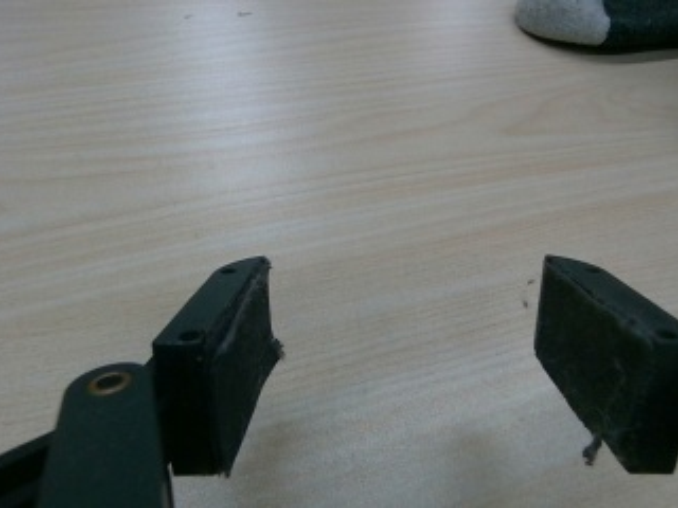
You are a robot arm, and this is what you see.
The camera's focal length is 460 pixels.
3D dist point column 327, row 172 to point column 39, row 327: 0.11 meters
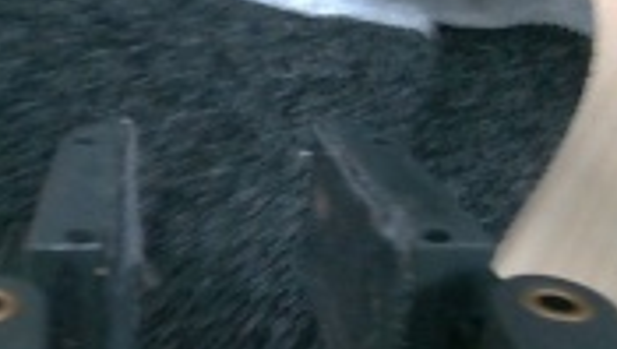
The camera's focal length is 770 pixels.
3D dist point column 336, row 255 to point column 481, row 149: 0.13 meters
